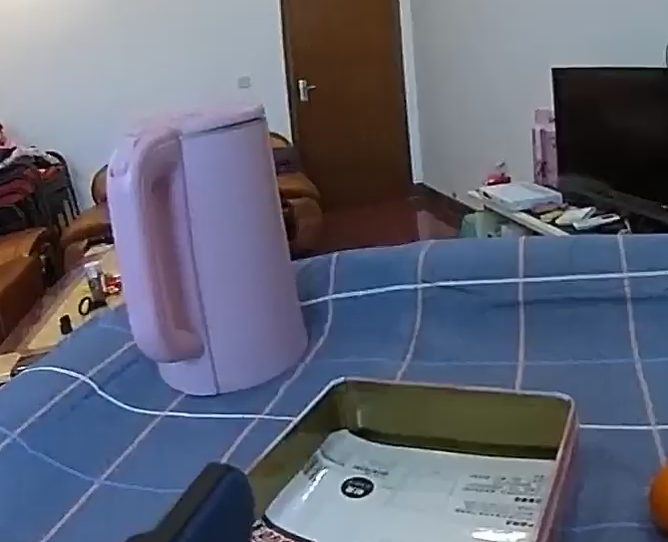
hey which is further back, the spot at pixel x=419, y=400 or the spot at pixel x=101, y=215 spot at pixel x=101, y=215
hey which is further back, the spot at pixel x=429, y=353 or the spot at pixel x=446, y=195 spot at pixel x=446, y=195
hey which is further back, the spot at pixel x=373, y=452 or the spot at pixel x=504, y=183 spot at pixel x=504, y=183
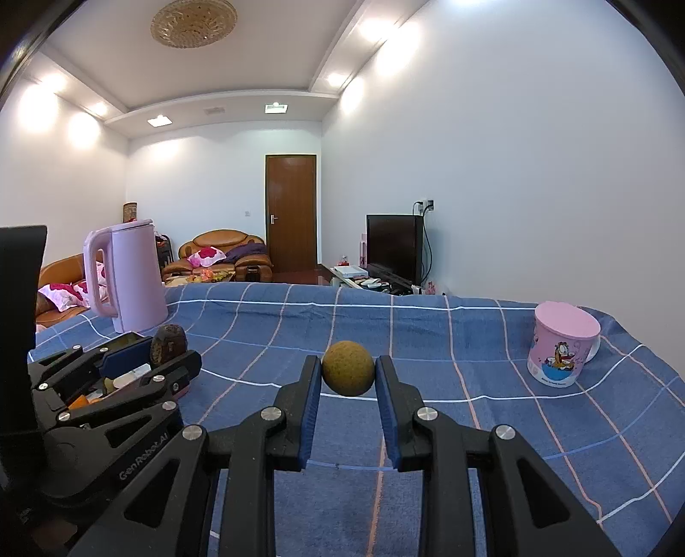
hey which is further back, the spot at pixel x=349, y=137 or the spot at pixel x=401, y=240 spot at pixel x=349, y=137
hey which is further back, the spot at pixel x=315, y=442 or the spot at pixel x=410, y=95 spot at pixel x=410, y=95
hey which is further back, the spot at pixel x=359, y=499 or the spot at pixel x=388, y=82 spot at pixel x=388, y=82
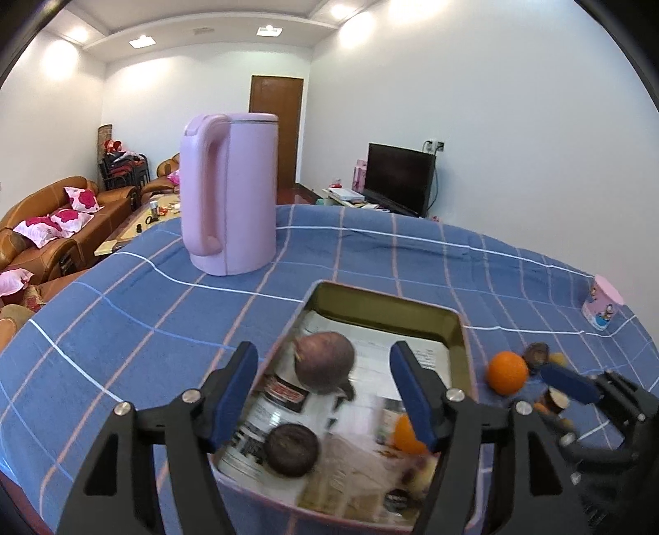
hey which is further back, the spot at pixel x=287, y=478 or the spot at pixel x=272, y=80 spot at pixel x=272, y=80
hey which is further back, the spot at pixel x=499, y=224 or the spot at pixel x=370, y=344 spot at pixel x=499, y=224
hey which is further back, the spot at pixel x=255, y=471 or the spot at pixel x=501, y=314 spot at pixel x=501, y=314
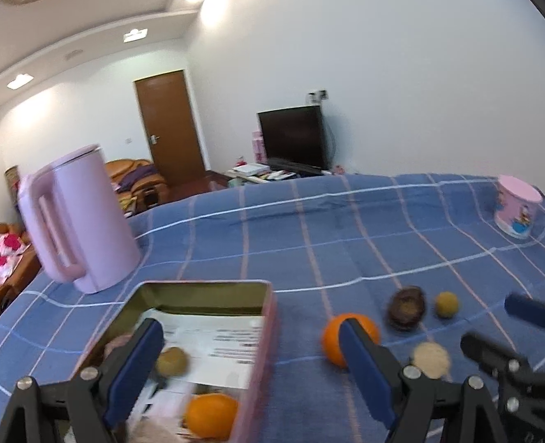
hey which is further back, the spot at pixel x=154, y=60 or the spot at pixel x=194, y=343 spot at pixel x=154, y=60
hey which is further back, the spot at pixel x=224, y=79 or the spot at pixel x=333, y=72 spot at pixel x=224, y=79
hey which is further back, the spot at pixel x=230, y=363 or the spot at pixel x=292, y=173 spot at pixel x=292, y=173
